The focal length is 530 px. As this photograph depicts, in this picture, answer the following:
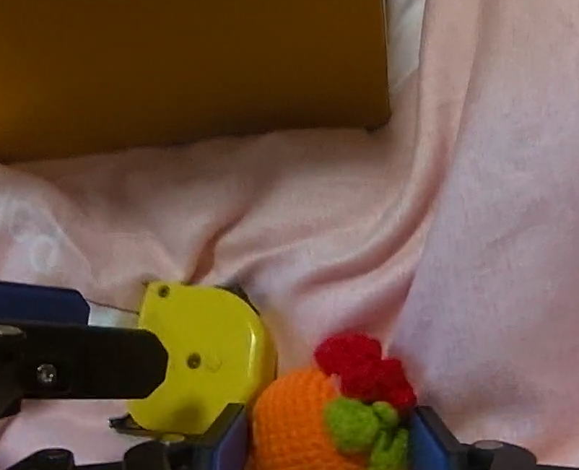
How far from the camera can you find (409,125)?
0.676ft

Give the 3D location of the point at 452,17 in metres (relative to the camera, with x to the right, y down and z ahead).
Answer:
(0.060, -0.084, 0.189)

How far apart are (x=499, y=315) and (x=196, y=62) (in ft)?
0.45

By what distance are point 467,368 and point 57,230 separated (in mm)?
169

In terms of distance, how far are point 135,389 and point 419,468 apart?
0.259ft

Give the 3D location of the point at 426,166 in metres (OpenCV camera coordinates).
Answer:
(0.045, -0.024, 0.178)

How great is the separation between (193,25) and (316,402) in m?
0.13

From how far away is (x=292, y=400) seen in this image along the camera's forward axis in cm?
15.2

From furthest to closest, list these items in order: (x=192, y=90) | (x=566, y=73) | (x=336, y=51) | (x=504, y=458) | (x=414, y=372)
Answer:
(x=192, y=90) → (x=336, y=51) → (x=414, y=372) → (x=566, y=73) → (x=504, y=458)

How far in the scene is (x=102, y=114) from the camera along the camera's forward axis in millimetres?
221

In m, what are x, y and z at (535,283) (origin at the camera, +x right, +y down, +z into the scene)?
(0.069, 0.013, 0.141)

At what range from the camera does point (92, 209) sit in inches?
8.82

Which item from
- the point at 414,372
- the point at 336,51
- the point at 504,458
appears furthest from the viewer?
the point at 336,51

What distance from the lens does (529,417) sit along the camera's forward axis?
14.2 centimetres

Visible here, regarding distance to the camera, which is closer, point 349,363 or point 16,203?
point 349,363

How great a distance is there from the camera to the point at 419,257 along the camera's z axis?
17.4 centimetres

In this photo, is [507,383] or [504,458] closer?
[504,458]

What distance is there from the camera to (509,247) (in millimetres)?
145

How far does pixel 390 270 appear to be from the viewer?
0.581ft

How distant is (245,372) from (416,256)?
0.07 meters

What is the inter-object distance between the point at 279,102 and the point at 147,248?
79 millimetres

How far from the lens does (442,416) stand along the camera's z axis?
0.15 meters
